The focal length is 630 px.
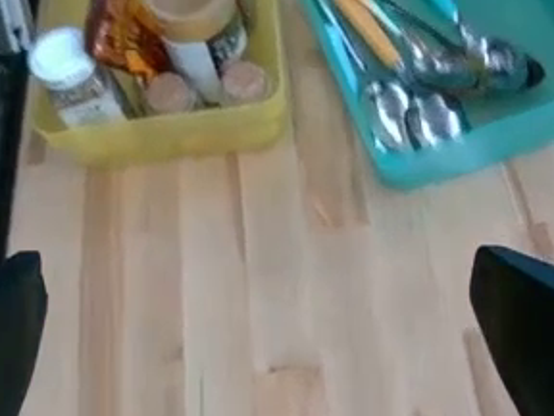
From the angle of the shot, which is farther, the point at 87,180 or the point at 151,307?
the point at 87,180

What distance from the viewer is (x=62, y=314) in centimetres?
44.1

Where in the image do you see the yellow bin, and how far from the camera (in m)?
(164, 130), 0.438 m

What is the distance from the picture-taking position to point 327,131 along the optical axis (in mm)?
477

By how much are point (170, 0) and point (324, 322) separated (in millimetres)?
240

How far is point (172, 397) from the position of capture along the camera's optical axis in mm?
407

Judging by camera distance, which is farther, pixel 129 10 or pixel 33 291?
pixel 129 10

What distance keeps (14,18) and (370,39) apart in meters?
0.320

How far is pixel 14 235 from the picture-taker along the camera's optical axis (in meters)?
0.475

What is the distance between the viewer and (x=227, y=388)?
406mm

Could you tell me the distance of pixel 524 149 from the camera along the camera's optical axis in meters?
0.442

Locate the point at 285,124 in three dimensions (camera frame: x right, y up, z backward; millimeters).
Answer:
(5, 64, -478)

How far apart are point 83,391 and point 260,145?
214 mm

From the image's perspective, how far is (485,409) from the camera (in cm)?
38.3

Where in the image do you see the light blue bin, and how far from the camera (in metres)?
(508,124), 0.393 metres

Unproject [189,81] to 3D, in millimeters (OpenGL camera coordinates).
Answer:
(-64, 91, -447)

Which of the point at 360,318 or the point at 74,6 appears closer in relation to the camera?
the point at 360,318

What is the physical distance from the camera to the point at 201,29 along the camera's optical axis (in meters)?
0.409

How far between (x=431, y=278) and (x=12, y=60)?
0.415 m
